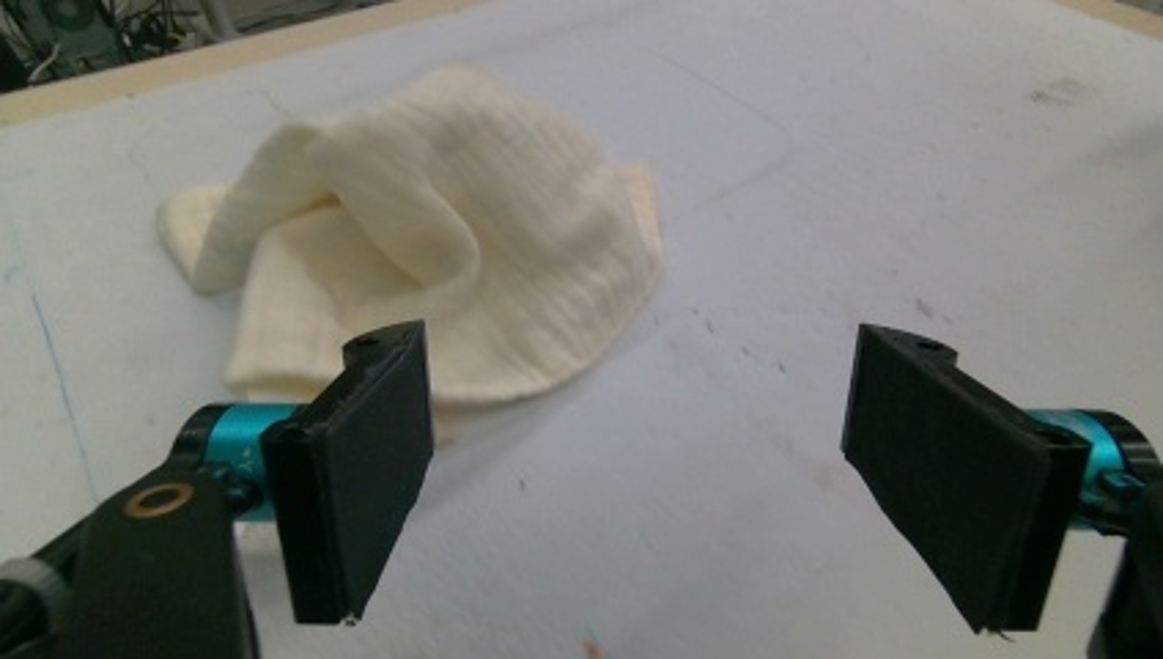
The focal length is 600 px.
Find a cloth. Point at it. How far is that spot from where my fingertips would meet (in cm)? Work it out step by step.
Where the fingertips would meet: pixel (632, 369), depth ≈ 11.4 cm
Cloth: pixel (442, 210), depth ≈ 19.3 cm
Ahead = object depth − fingertip depth = 19.3 − 11.4 = 7.9 cm
Right of the fingertips ≈ -5.5 cm
Down from the fingertips ≈ -4.6 cm
Distance = √(ahead² + right² + down²) = √(7.9² + (-5.5)² + (-4.6)²) = 10.7 cm
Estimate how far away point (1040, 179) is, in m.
0.308
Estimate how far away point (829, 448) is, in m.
0.199
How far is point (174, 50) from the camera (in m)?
1.573
